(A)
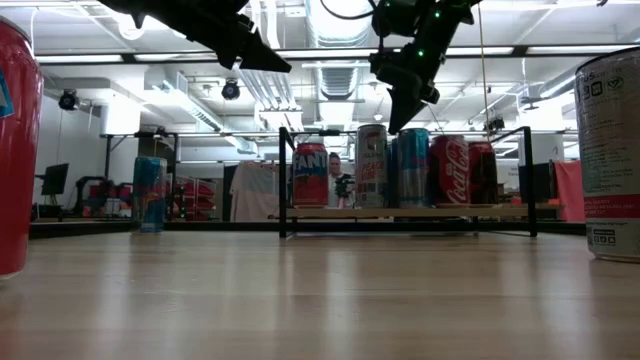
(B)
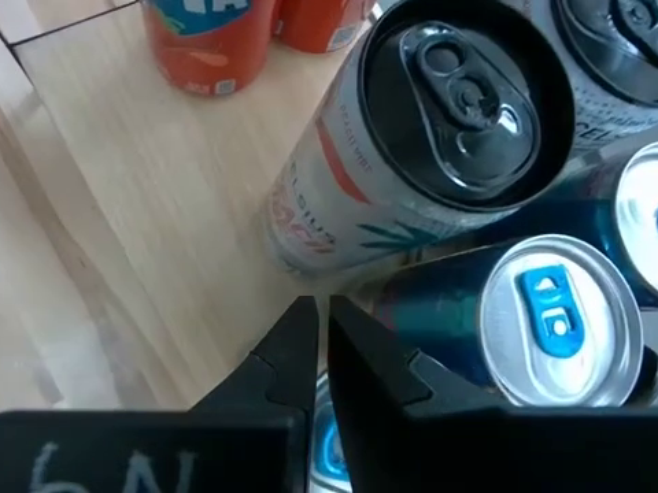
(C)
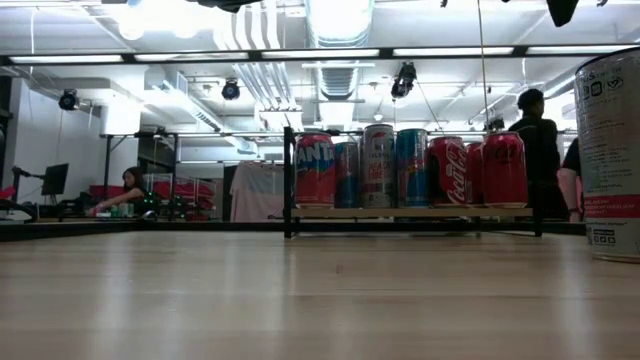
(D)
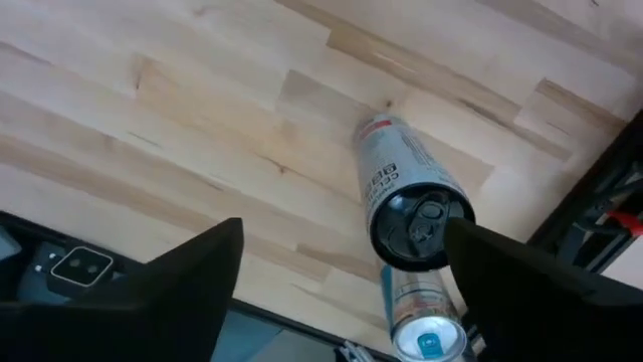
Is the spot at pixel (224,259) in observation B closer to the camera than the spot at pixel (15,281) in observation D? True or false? true
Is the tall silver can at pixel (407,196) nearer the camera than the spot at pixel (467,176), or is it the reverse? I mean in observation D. the tall silver can at pixel (407,196)
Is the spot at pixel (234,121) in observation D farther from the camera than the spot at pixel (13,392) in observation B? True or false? true
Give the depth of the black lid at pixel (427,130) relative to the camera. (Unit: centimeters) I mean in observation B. approximately 10.2 centimeters
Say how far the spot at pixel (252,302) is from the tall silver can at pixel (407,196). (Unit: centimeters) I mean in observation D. approximately 30.6 centimeters
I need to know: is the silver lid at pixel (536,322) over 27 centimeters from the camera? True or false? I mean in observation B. false
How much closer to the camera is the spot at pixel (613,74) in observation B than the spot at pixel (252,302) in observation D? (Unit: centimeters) 28.4 centimeters
